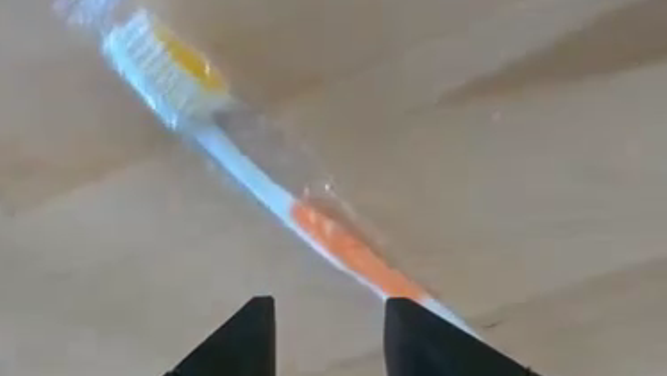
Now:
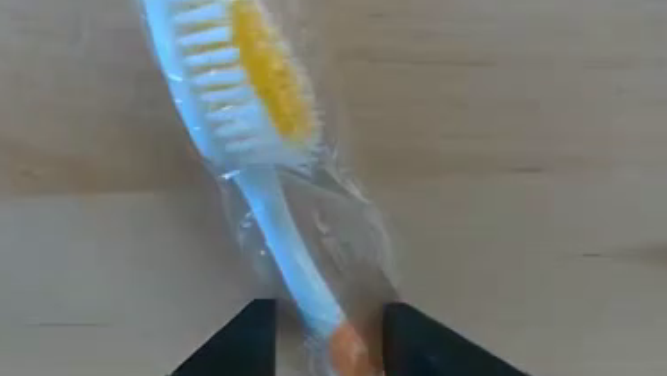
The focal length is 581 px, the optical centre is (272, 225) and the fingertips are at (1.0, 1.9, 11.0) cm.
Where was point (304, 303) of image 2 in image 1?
[264, 196]
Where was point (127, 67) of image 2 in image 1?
[116, 95]
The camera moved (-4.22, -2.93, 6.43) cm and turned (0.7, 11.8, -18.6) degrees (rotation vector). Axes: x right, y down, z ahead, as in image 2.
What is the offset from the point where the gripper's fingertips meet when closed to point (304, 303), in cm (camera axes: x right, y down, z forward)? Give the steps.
Match in image 1: (264, 196)
Lens distortion: small
Without the rotation = (264, 196) rotated by (-0.7, -11.8, 18.6) degrees = (153, 182)
Disparity in x = 153 − 304 = -151 px
Pixels from centre = 153 − 272 = -119 px
Depth = (focal length × move right − pixels from centre × move ahead) / disparity = (581 × (-4.22) − (-119) × 6.43) / (-151) = (-2451.82 − (-765.17)) / (-151) = -1686.65 / (-151) = 11.2 cm
Right of the camera = (x − centre x) × depth / focal length = (304 − 272) × 11.2 / 581 = 0.6 cm
Down from the camera = (y − centre y) × depth / focal length = (303 − 225) × 11.2 / 581 = 1.5 cm
Offset = (right, down, depth) − fingertips = (0.6, 1.5, 11.2) − (1.0, 1.9, 11.0) = (-0.4, -0.4, 0.2) cm
Between the fingers? yes
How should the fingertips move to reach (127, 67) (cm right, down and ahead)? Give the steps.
Match in image 1: (116, 95)
Lens distortion: small
Without the rotation = (116, 95) rotated by (-0.7, -11.8, 18.6) degrees = (35, 27)
Disparity in x = 35 − 127 = -92 px
Pixels from centre = 35 − 272 = -237 px
Depth = (focal length × move right − pixels from centre × move ahead) / disparity = (581 × (-4.22) − (-237) × 6.43) / (-92) = (-2451.82 − (-1523.91)) / (-92) = -927.91 / (-92) = 10.1 cm
Right of the camera = (x − centre x) × depth / focal length = (127 − 272) × 10.1 / 581 = -2.5 cm
Down from the camera = (y − centre y) × depth / focal length = (67 − 225) × 10.1 / 581 = -2.7 cm
Offset = (right, down, depth) − fingertips = (-2.5, -2.7, 10.1) − (1.0, 1.9, 11.0) = (-3.5, -4.6, -0.9) cm
Between the fingers? no
